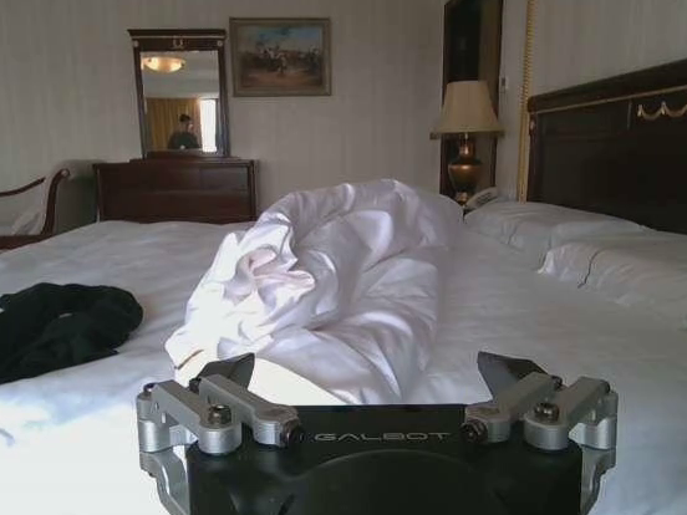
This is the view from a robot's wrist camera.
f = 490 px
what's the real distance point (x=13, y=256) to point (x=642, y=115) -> Around 2.09 metres
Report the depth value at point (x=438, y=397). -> Around 0.73 metres
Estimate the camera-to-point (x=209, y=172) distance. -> Around 3.62 metres
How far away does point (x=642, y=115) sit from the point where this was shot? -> Around 1.69 metres
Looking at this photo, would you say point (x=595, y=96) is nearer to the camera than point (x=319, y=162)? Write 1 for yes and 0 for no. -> 1
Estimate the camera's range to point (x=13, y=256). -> Around 1.43 metres
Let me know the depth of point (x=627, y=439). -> Around 0.69 metres
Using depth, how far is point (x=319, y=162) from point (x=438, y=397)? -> Around 3.57 metres
